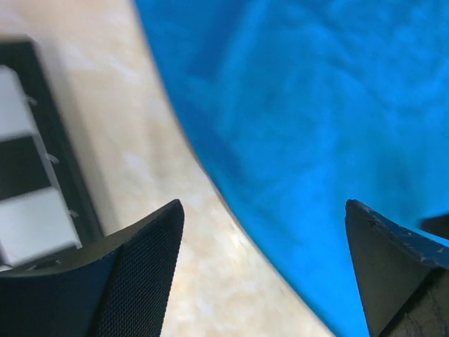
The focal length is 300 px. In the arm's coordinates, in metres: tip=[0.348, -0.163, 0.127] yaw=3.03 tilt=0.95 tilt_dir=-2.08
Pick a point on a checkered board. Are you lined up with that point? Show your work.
Checkered board: at (18, 228)
Going straight down, the gripper lands at: (200, 189)
Gap right in the image ≈ -0.115 m
Gap up in the image ≈ -0.016 m
Image right, in the arm's axes = (cos(yaw), sin(yaw)) = (cos(3.03), sin(3.03)) = (-0.994, 0.111)
Image up, in the arm's axes = (-sin(yaw), cos(yaw)) = (-0.111, -0.994)
Move = gap right · image right + gap up · image up = -0.115 · (-0.994, 0.111) + (-0.016) · (-0.111, -0.994) = (0.116, 0.003) m
Goal = tip + move = (0.348, -0.163) + (0.116, 0.003) = (0.464, -0.160) m
Distance to move = √(0.116² + 0.003²) = 0.116 m
Lined up (within 0.02 m)? 0.116 ≥ 0.02, so no
